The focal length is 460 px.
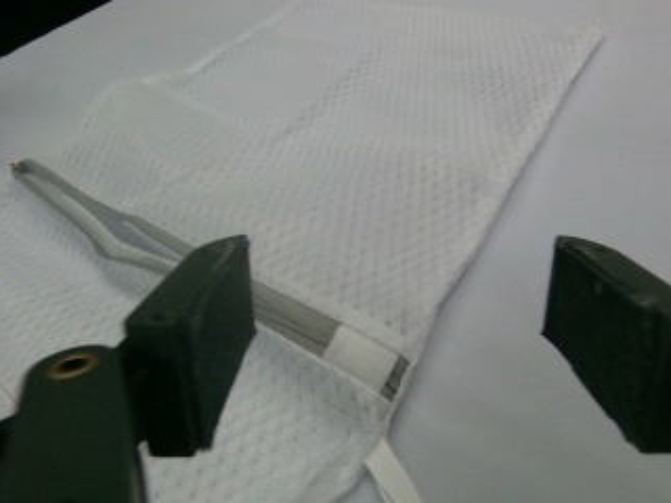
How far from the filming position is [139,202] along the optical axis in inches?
10.96

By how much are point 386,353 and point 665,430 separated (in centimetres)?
11.4

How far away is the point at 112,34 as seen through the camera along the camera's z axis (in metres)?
0.513

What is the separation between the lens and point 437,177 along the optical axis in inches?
9.33

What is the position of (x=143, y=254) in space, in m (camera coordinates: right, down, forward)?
(-0.096, 0.002, 0.238)

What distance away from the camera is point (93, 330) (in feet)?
0.716

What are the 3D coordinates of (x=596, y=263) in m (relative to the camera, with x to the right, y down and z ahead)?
(0.048, 0.002, 0.080)

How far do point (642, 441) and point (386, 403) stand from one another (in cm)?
10.1

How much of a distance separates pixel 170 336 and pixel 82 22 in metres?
0.641

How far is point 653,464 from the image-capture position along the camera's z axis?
13.0 centimetres

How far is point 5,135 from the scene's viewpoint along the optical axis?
38.8 centimetres

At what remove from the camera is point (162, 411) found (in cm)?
7.2

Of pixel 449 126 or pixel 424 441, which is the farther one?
pixel 449 126

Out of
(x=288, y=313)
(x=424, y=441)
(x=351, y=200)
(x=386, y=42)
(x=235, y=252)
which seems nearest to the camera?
(x=235, y=252)

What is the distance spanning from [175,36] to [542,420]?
47.8cm

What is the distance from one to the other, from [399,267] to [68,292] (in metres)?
0.165

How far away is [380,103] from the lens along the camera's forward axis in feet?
0.979

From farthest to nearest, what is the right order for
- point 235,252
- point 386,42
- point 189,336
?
point 386,42
point 235,252
point 189,336

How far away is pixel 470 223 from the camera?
0.212 metres

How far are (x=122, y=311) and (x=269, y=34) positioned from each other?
0.303m

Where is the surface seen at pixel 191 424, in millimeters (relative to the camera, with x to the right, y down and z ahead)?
(-22, 27, 72)

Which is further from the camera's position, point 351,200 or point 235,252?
point 351,200

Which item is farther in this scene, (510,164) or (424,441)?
(510,164)
